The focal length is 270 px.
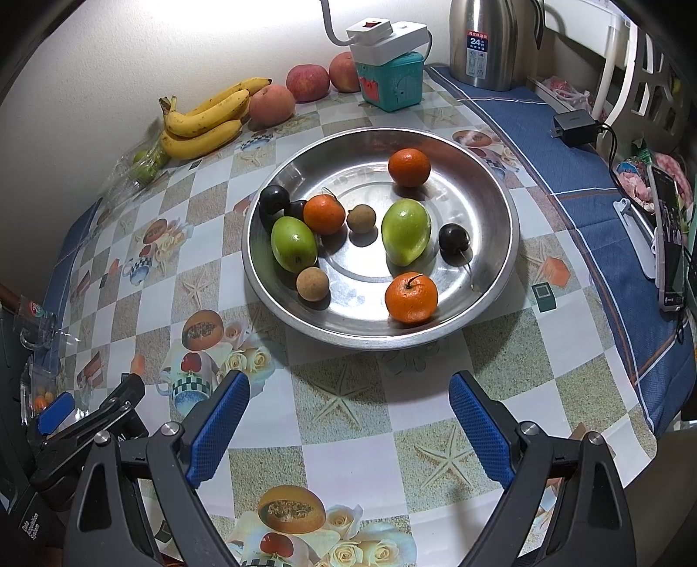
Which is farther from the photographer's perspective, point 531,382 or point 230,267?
point 230,267

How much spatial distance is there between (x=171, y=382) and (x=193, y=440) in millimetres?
193

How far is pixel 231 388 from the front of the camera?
0.093 m

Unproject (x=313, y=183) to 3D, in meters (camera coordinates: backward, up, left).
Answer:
(-0.263, 0.123, 0.035)

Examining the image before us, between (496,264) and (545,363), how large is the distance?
3.46 inches

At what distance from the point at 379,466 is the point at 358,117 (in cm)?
40.0

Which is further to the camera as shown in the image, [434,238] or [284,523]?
[434,238]

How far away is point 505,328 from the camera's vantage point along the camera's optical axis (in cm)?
17.8

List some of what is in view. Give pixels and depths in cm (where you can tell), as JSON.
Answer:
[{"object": "steel kettle", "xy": [487, 44]}, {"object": "charger", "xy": [574, 127]}, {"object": "stand", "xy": [640, 244]}, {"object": "steel bowl", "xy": [370, 174], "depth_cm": 25.9}]

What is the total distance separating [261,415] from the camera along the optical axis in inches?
7.33

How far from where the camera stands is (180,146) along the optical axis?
33.3 cm

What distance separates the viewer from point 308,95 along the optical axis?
345 mm

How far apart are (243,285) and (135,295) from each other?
18.1cm

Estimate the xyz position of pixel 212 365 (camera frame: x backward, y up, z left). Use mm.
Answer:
(-210, -58, 119)

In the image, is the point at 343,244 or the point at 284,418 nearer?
the point at 284,418

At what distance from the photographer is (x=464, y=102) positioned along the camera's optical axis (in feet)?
0.986

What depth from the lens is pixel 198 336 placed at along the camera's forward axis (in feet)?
0.736

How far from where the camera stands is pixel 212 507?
15.5cm
